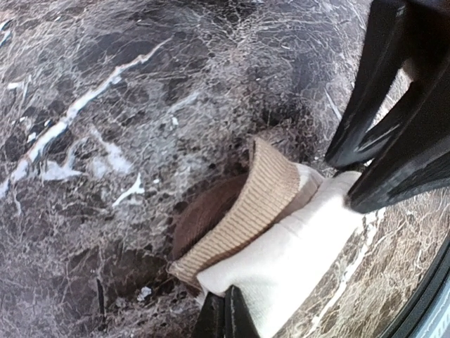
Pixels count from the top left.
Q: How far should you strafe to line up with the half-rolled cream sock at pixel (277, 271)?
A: 2.0 cm right
